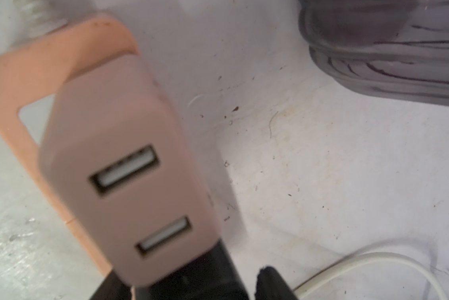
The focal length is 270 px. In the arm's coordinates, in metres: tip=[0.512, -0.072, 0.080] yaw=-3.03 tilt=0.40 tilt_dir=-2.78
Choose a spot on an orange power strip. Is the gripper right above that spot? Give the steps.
Orange power strip: at (8, 80)
Spot straight below the gripper: (197, 281)
Error right in the picture ≈ -0.047 m
Error up in the picture ≈ 0.067 m
Picture right, in the arm's axes = (cos(yaw), sin(yaw)) = (cos(-3.03), sin(-3.03)) = (-0.994, -0.111)
Picture up, in the arm's axes = (-sin(yaw), cos(yaw)) = (0.111, -0.994)
Move = error right · picture right + error up · picture up = -0.047 · (-0.994, -0.111) + 0.067 · (0.111, -0.994) = (0.054, -0.061) m
New position = tip + move = (0.512, -0.072) + (0.054, -0.061) = (0.566, -0.133) m
Length of the move = √(0.054² + (-0.061)²) = 0.081 m
Lined up (within 0.02 m)? 0.081 ≥ 0.02, so no
